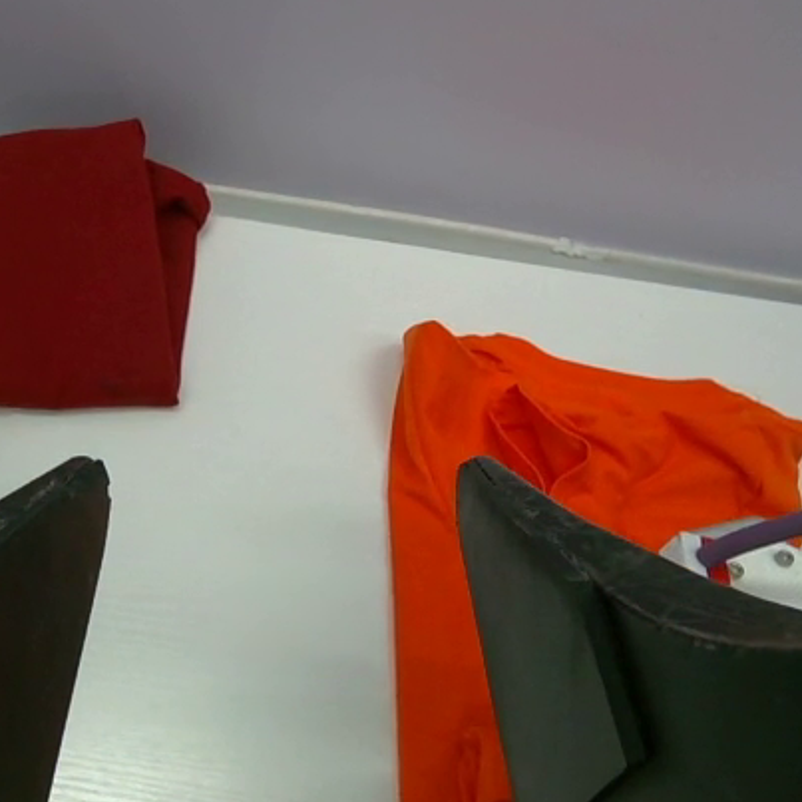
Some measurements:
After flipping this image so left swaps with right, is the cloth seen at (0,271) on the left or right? Right
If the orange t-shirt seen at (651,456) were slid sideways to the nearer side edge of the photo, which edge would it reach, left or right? Right
